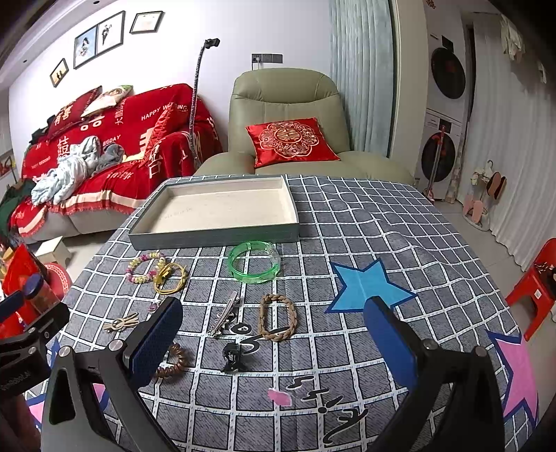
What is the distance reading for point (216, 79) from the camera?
1.443 metres

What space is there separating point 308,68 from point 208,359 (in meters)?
2.042

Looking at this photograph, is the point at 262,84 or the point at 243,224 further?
the point at 262,84

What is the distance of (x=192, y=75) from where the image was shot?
4.554 feet

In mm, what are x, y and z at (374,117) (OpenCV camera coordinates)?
(580, -659, 1080)

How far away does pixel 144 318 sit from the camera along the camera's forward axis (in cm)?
21.4

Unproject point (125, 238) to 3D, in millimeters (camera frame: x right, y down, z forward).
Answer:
(-305, 21, 351)

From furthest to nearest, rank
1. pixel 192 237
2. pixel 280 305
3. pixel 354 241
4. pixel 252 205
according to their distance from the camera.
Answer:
1. pixel 252 205
2. pixel 354 241
3. pixel 192 237
4. pixel 280 305

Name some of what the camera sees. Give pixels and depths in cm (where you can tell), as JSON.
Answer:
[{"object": "checked tablecloth", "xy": [365, 223], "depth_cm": 39.3}, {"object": "braided brown ring", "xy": [278, 317]}, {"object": "silver clip", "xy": [225, 314], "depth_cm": 22.5}, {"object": "green bangle", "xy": [255, 263]}, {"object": "tray", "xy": [215, 235], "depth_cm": 32.1}]

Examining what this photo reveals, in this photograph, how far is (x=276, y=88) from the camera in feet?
3.917

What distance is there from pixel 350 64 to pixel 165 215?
60.60 inches

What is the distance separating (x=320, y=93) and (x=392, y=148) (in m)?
0.600

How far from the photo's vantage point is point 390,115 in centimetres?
104.9

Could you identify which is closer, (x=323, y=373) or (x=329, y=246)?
(x=323, y=373)

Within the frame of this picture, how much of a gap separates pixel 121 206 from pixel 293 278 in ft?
3.755

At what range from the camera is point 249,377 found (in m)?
0.168

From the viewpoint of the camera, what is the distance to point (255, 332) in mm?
213

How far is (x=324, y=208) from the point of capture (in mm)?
440
